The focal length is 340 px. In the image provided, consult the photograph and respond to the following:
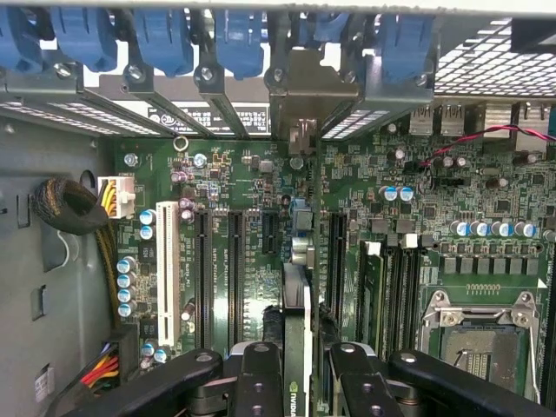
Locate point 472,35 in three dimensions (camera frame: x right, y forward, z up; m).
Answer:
(0.057, 0.098, 0.052)

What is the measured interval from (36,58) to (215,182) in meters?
0.12

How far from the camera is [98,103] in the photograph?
0.11 metres

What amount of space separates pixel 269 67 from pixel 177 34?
2.6 cm

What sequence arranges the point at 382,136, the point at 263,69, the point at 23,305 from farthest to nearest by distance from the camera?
the point at 382,136 → the point at 23,305 → the point at 263,69

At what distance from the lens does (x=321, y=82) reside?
97 mm

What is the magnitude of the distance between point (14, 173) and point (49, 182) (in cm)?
1.5

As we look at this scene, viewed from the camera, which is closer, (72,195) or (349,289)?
(72,195)

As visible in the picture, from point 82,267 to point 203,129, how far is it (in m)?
0.10

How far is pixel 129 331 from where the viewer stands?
203mm

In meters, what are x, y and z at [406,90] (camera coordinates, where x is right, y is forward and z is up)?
(0.037, 0.098, 0.035)

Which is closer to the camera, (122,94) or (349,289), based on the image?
(122,94)

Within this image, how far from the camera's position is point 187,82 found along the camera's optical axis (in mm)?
98

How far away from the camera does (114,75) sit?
97 mm

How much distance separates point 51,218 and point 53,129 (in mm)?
44

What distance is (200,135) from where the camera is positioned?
19.9 cm

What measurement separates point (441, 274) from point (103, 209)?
0.20 metres

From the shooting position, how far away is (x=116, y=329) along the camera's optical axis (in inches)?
8.09

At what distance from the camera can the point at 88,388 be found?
6.66 inches

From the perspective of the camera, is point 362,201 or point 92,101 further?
point 362,201

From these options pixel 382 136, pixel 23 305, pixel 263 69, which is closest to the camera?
pixel 263 69

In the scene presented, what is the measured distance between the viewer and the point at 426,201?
0.688 ft

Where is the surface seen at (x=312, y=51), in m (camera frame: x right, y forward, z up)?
(0.010, 0.096, 0.045)
